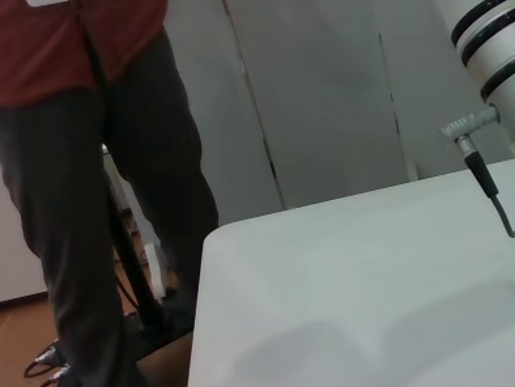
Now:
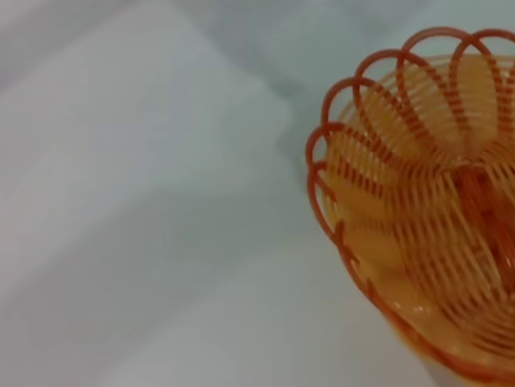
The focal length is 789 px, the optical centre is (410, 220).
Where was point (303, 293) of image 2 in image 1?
out of view
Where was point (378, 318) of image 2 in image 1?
out of view
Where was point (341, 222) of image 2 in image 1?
out of view
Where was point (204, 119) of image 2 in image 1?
out of view
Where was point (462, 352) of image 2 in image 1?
out of view
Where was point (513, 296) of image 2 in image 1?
out of view
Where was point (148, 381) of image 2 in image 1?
out of view
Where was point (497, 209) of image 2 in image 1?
out of view
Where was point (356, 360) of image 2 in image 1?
out of view
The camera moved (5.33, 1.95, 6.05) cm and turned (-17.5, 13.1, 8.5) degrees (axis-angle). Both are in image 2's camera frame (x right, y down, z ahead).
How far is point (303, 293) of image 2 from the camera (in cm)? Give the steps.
Match in image 1: out of view, so can't triangulate
Depth ~ 34.7 cm
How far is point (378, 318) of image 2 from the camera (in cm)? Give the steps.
Match in image 1: out of view, so can't triangulate
Depth ~ 33.3 cm
